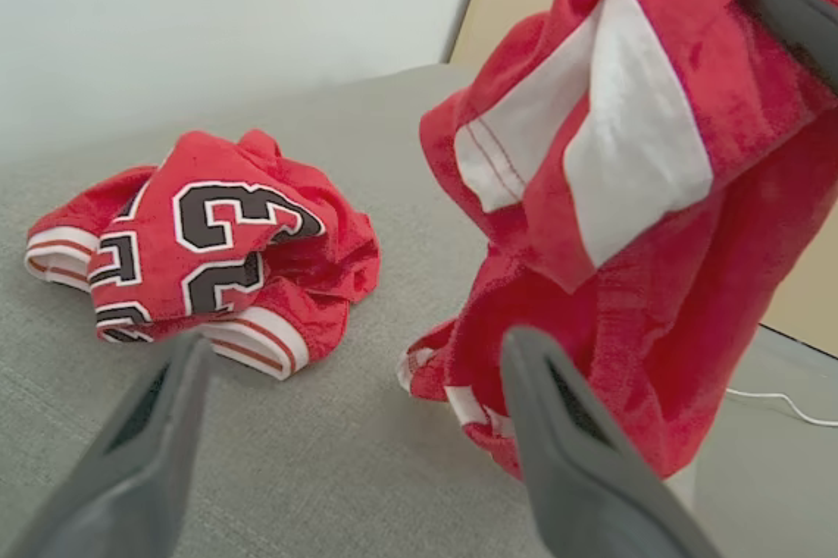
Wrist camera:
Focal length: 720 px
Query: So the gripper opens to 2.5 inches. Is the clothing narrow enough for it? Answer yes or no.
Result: No.
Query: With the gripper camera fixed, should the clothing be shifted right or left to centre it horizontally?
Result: right
